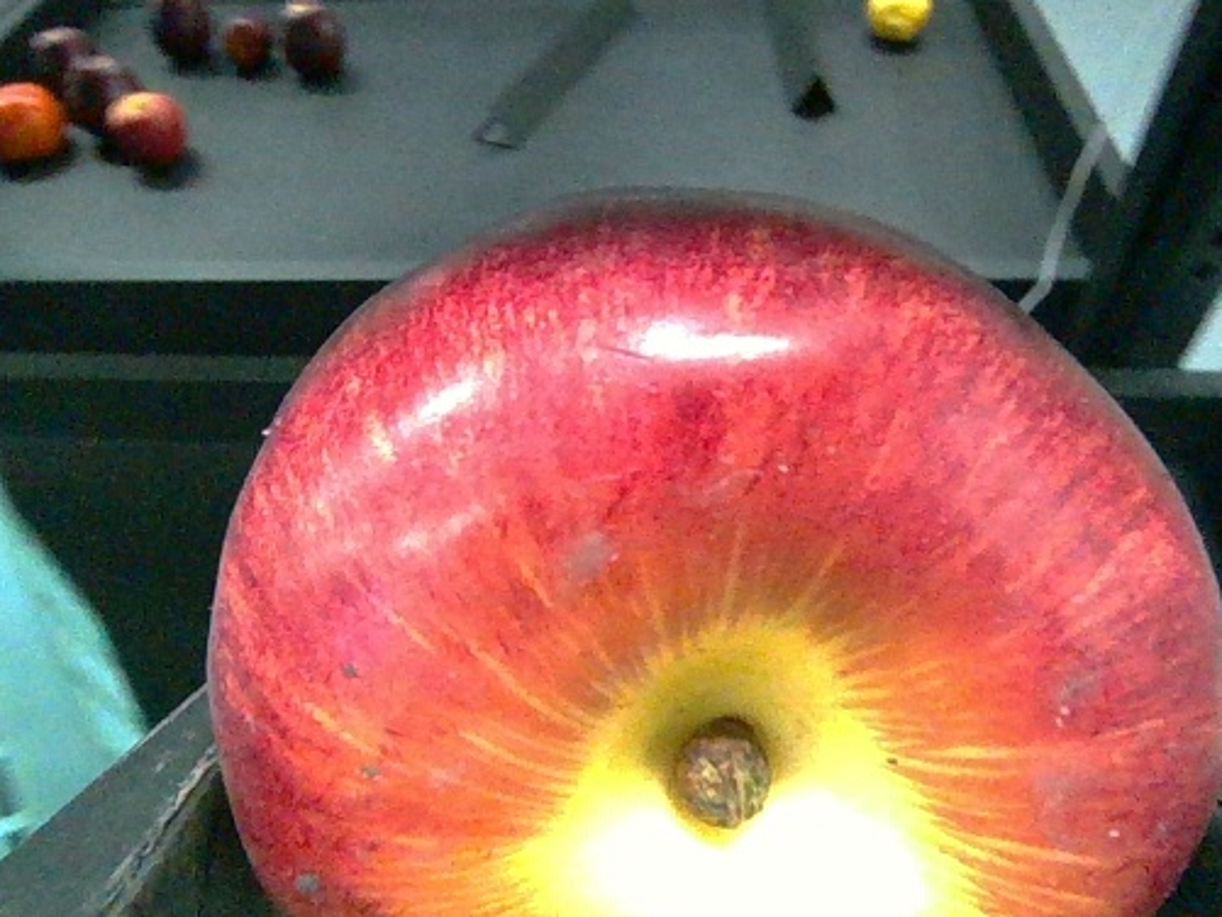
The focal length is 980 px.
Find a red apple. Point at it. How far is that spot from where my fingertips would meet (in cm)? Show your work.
Where the fingertips would meet: pixel (674, 656), depth ≈ 10.0 cm
Red apple: pixel (720, 623), depth ≈ 6.0 cm
Forward = object depth - fingertip depth = 6.0 - 10.0 = -4.0 cm
Right of the fingertips ≈ 0.0 cm
Down from the fingertips ≈ -1.1 cm
Total distance = sqrt(forward^2 + right^2 + down^2) = sqrt((-4.0)^2 + 0.0^2 + (-1.1)^2) = 4.1 cm
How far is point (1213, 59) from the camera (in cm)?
53.7
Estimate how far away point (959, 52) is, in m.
1.073
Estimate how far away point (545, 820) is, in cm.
6.1
